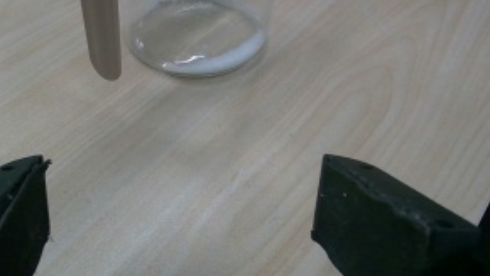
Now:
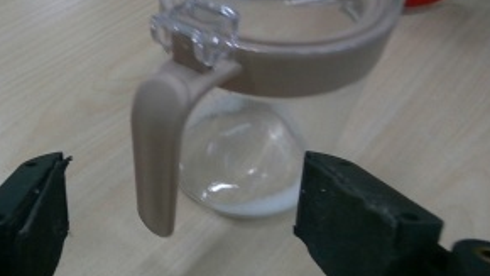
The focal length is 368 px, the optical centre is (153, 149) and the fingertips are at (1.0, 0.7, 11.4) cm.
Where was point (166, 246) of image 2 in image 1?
[120, 101]
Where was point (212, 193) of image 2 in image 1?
[166, 61]
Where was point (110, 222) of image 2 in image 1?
[71, 85]
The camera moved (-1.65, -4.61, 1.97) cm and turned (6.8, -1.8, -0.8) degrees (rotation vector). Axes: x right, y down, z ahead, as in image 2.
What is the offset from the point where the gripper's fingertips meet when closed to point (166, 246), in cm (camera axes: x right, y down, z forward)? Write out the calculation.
In image 1: (120, 101)
Lens distortion: small
Corrected for the turn = (120, 101) rotated by (-6.8, 1.8, 0.8) degrees = (132, 145)
Parallax in y = 145 − 246 = -101 px
Pixels from centre = 145 − 149 = -4 px
Depth = (focal length × move down − pixels from centre × move ahead) ÷ parallax = (368 × (-4.61) − (-4) × 1.97) ÷ (-101) = (-1696.48 − (-7.88)) ÷ (-101) = -1688.6 ÷ (-101) = 16.7 cm
Right of the camera = (x − centre x) × depth ÷ focal length = (166 − 153) × 16.7 ÷ 368 = 0.6 cm
Down from the camera = (y − centre y) × depth ÷ focal length = (246 − 149) × 16.7 ÷ 368 = 4.4 cm
From the fingertips = (right, down, depth) − fingertips = (0.6, 4.4, 16.7) − (1.0, 0.7, 11.4) = (-0.4, 3.7, 5.3) cm
Between the fingers? no
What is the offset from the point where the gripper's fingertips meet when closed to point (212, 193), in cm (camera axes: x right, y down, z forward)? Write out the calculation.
In image 1: (166, 61)
Lens distortion: small
Corrected for the turn = (166, 61) rotated by (-6.8, 1.8, 0.8) degrees = (178, 106)
Parallax in y = 106 − 193 = -87 px
Pixels from centre = 106 − 149 = -43 px
Depth = (focal length × move down − pixels from centre × move ahead) ÷ parallax = (368 × (-4.61) − (-43) × 1.97) ÷ (-87) = (-1696.48 − (-84.71)) ÷ (-87) = -1611.77 ÷ (-87) = 18.5 cm
Right of the camera = (x − centre x) × depth ÷ focal length = (212 − 153) × 18.5 ÷ 368 = 3.0 cm
Down from the camera = (y − centre y) × depth ÷ focal length = (193 − 149) × 18.5 ÷ 368 = 2.2 cm
From the fingertips = (right, down, depth) − fingertips = (3.0, 2.2, 18.5) − (1.0, 0.7, 11.4) = (2.0, 1.5, 7.1) cm
Between the fingers? no
